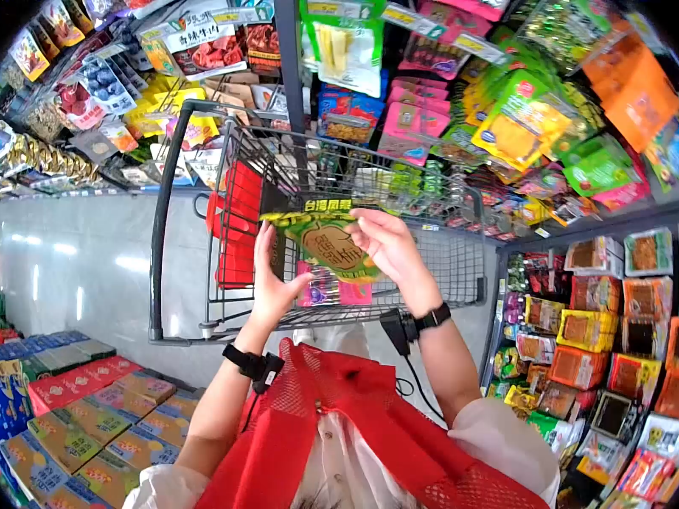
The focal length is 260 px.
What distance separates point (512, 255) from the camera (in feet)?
4.37

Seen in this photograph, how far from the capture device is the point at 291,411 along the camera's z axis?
12.04 inches

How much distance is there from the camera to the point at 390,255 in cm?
34.9

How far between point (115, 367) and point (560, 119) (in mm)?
2206

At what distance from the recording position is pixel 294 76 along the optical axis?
0.40 m

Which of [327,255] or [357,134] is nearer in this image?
[327,255]

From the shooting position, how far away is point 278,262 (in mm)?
733

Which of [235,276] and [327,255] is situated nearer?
[327,255]

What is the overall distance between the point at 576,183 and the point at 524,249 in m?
0.82

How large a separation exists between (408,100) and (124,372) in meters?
1.88

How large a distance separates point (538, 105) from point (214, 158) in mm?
1105

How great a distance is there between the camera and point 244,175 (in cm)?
56.8

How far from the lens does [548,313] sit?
3.371 feet

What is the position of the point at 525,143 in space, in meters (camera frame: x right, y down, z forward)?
(0.461, -0.286, 0.485)

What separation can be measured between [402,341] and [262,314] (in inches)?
8.19

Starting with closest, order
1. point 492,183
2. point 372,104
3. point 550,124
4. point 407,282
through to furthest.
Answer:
point 407,282 → point 550,124 → point 372,104 → point 492,183

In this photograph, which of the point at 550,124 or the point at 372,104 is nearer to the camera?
the point at 550,124

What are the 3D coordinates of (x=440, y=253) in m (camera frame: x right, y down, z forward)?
(0.375, -0.009, 0.926)

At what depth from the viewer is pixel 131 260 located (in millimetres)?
1401

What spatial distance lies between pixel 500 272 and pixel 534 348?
1.749 ft

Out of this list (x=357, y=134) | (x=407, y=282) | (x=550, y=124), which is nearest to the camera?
(x=407, y=282)

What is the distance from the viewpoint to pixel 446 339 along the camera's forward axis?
340 mm

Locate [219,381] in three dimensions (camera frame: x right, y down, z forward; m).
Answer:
(-0.172, 0.178, 0.313)
